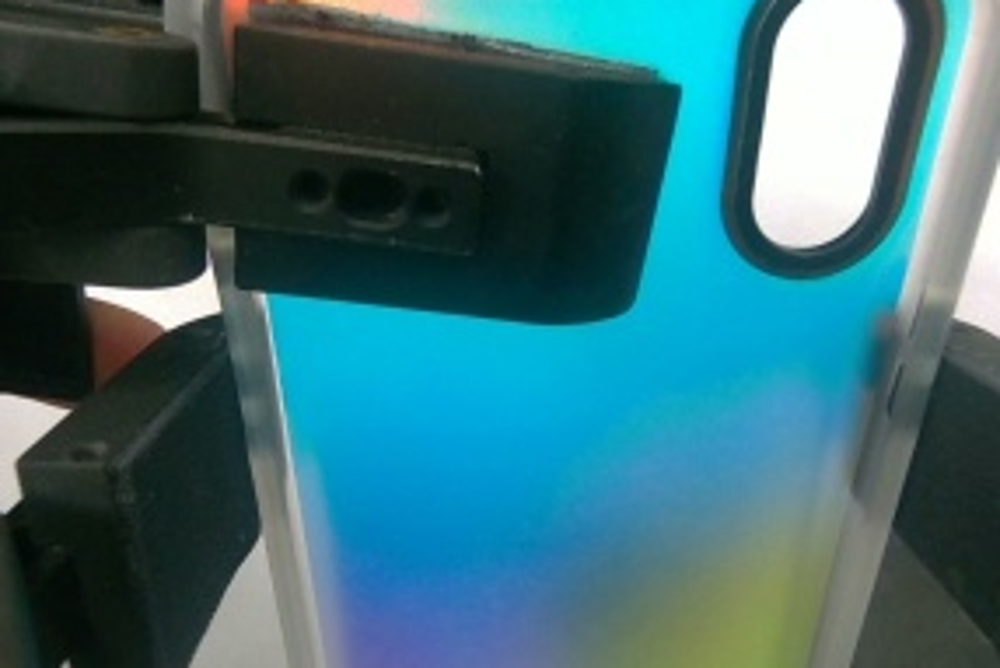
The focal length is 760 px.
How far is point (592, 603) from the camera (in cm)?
10.0
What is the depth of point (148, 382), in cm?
8.0
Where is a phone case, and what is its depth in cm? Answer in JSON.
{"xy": [578, 508], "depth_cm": 9.4}
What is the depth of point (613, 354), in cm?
8.5
